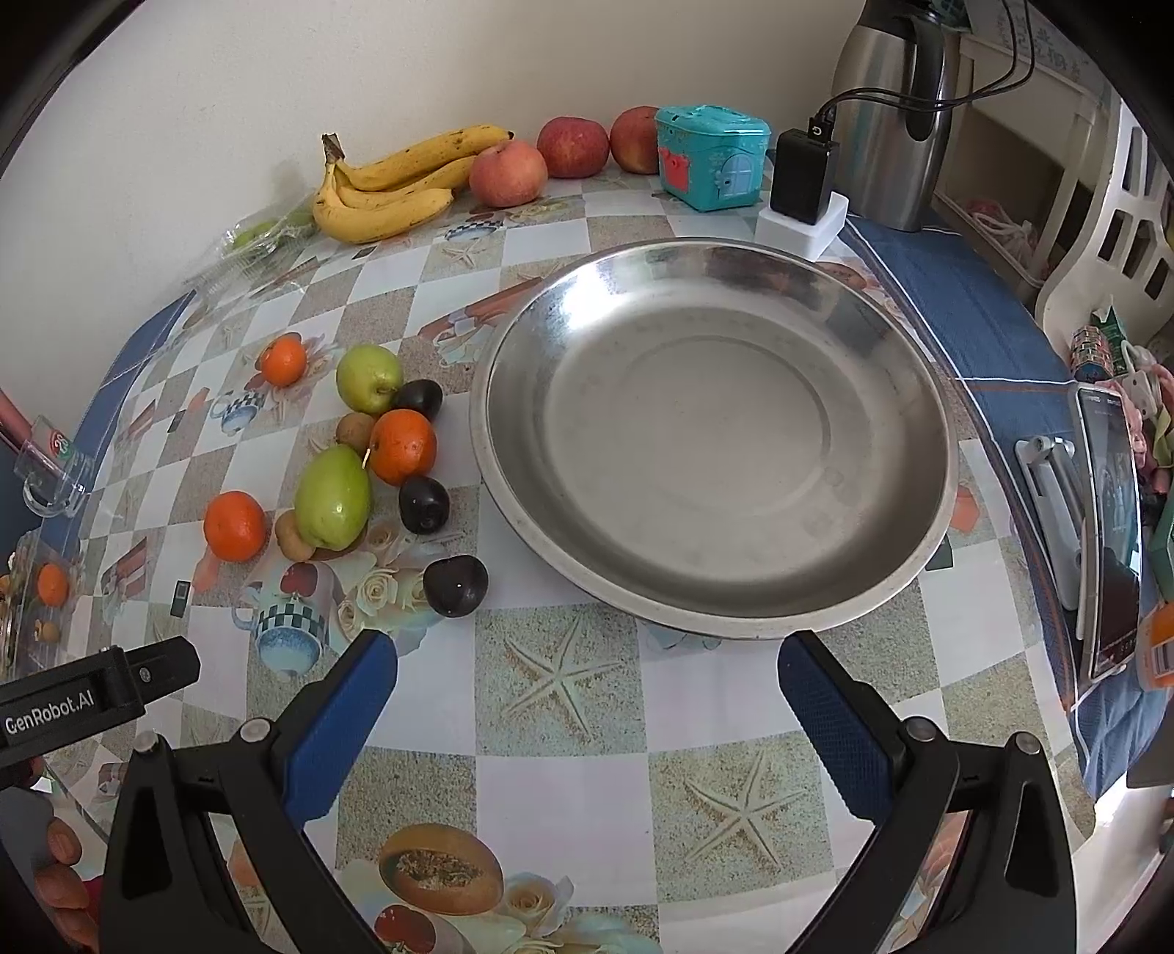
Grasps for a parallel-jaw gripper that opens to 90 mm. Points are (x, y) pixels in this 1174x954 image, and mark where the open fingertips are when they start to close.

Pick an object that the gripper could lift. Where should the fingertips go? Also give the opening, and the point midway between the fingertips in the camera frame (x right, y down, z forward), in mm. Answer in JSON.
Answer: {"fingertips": [[359, 569], [364, 447]], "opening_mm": 71, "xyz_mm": [-111, -1, 203]}

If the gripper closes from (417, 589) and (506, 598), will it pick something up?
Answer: Yes

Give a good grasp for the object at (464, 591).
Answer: [[455, 542], [470, 647]]

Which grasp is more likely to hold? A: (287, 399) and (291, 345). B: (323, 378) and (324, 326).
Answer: A

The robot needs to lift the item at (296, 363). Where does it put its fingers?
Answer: [[249, 402], [332, 337]]

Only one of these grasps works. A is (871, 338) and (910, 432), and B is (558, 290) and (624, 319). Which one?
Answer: B

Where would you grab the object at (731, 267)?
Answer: [[601, 658], [667, 548]]

